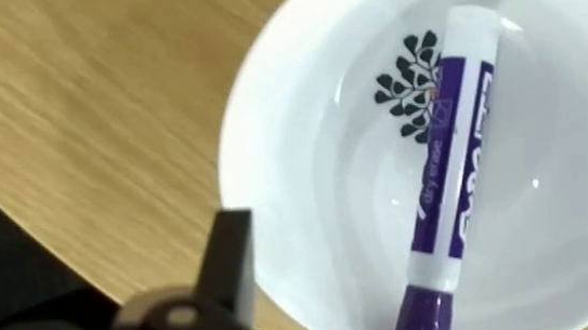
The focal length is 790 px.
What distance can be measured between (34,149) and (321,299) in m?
0.119

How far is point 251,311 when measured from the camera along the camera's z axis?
0.461 feet

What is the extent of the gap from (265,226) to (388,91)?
6.7cm

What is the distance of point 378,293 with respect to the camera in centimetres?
25.3

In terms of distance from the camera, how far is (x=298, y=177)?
9.46 inches

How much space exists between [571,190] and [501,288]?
41 millimetres

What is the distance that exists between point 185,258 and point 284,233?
82 millimetres

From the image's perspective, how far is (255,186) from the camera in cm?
22.3

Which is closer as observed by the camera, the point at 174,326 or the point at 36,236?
the point at 174,326

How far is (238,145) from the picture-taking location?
0.215 meters

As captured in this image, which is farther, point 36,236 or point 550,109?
point 36,236

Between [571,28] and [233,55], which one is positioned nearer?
[571,28]

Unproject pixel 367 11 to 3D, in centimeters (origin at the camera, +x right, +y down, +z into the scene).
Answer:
(2.2, -4.6, 23.4)

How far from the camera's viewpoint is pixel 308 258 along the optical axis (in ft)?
0.792

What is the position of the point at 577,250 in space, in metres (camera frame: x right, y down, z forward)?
(0.095, 0.029, 0.264)

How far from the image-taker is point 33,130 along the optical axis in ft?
0.925

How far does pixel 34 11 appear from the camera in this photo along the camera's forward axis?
26.3 centimetres

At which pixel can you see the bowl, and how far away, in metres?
(579, 146), 0.266 metres
